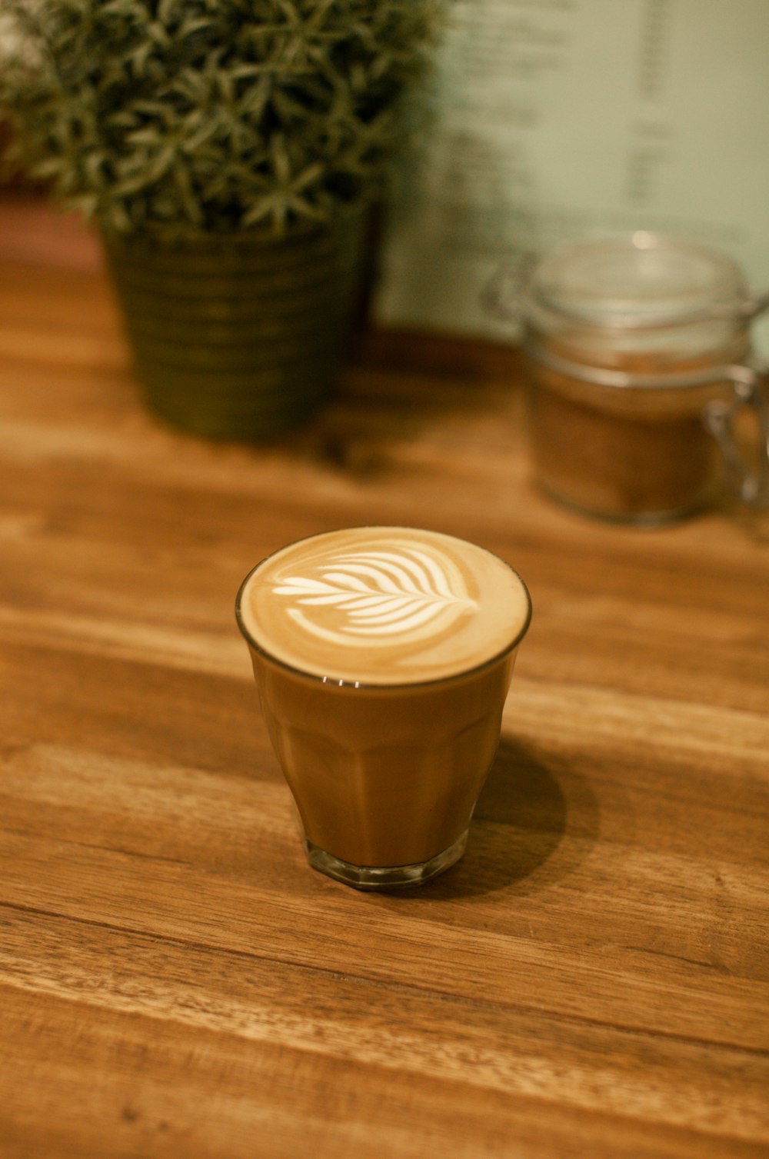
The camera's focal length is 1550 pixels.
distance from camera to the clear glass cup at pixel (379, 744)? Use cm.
43.8

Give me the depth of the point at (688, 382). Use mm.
656

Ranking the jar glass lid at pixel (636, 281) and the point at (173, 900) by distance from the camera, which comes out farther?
jar glass lid at pixel (636, 281)

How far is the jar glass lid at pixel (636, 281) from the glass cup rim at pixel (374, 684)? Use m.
0.328

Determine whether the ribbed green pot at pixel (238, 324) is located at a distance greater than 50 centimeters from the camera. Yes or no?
yes

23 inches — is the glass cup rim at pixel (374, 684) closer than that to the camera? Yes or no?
yes

